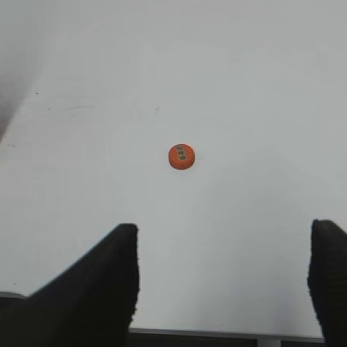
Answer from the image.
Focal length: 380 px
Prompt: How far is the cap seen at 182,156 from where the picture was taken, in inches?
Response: Looks like 16.5 in.

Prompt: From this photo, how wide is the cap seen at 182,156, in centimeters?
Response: Maybe 2.9 cm.

